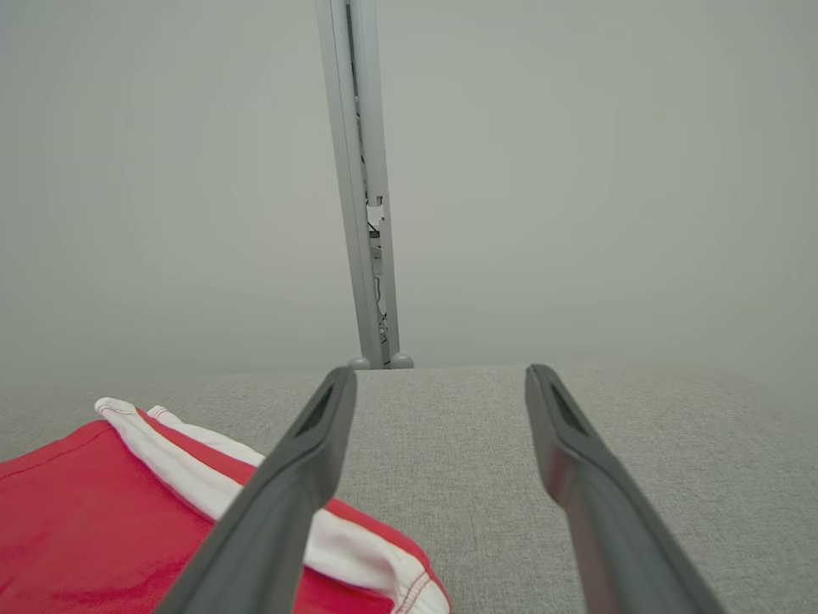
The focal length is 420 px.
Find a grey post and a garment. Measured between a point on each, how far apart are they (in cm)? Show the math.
Grey post: at (361, 178), depth: about 62.3 cm
Garment: at (77, 521), depth: about 23.0 cm
Difference in the image plane: about 35.5 cm
Depth difference = 62.3 - 23.0 = 39.3 cm
Straight-line distance = sqrt(difference in the image plane^2 + depth difference^2) = sqrt(35.5^2 + 39.3^2) = 53.0 cm
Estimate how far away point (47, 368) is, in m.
0.729
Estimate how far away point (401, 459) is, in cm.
28.9
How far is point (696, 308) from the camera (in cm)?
70.2
